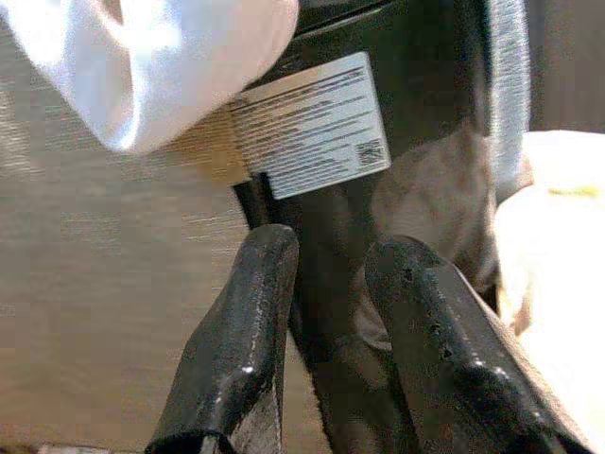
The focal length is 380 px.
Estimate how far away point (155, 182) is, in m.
0.163
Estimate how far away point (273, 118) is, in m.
0.150
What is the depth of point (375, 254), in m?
0.094
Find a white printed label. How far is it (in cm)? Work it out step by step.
Location: (312, 124)
Edge pixels: (241, 149), (379, 109)
Size in the image = sqrt((379 - 241)**2 + (149 - 109)**2) = 144 px
Actual size ~ 5.8 cm
Distance from the camera = focal length * actual size / size in the image = 380 * 5.8 / 144 = 15.3 cm
